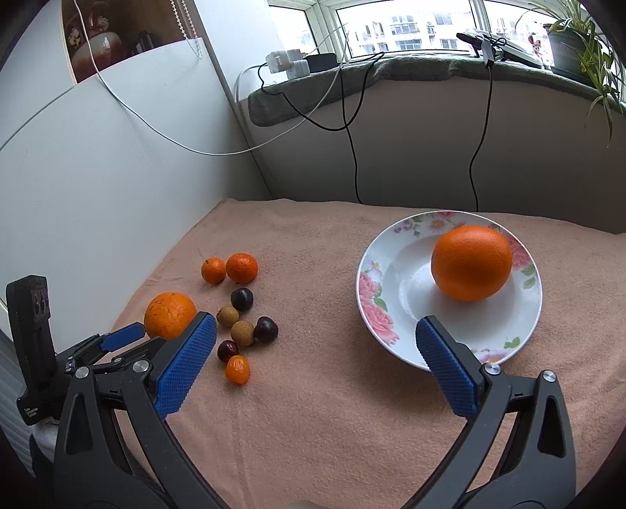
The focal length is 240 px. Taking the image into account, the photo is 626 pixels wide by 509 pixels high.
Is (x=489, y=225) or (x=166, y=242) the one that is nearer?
(x=489, y=225)

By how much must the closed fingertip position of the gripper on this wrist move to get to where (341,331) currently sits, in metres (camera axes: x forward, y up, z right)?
(0.084, -0.042, 0.024)

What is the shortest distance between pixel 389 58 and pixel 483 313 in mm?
393

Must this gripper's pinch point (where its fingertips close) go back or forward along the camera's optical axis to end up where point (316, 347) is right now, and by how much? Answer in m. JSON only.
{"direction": "forward", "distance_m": 0.080}

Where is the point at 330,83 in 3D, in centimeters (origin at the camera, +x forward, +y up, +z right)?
(35.4, 28.9, 2.9)

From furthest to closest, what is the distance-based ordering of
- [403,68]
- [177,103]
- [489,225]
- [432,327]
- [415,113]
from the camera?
[177,103] → [415,113] → [403,68] → [489,225] → [432,327]

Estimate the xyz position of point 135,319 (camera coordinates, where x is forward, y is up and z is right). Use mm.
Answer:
(304, -120, -294)

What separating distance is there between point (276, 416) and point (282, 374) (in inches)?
1.64

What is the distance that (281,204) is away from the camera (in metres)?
0.407

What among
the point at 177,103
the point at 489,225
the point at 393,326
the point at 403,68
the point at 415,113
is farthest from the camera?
the point at 177,103

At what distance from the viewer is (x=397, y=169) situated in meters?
0.414

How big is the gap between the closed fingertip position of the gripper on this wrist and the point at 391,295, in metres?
0.107

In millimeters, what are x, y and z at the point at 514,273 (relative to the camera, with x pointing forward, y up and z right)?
(169, -25, 189)

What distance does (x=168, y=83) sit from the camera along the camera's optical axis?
0.322m

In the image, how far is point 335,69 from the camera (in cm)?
34.0

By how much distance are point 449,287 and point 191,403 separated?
27.0cm

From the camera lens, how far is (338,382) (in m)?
0.177

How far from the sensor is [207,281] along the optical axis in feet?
1.014

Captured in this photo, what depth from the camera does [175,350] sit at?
0.073m

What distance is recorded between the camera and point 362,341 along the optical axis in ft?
0.656

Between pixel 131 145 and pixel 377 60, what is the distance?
1.458 feet

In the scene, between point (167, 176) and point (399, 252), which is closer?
point (399, 252)

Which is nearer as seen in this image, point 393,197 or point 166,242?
point 166,242

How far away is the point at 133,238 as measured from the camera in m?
0.333

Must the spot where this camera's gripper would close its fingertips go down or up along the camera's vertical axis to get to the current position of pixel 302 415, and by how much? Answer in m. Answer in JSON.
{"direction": "down", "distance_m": 0.100}

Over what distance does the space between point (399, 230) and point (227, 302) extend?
0.721 feet

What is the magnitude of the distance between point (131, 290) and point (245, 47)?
0.621 meters
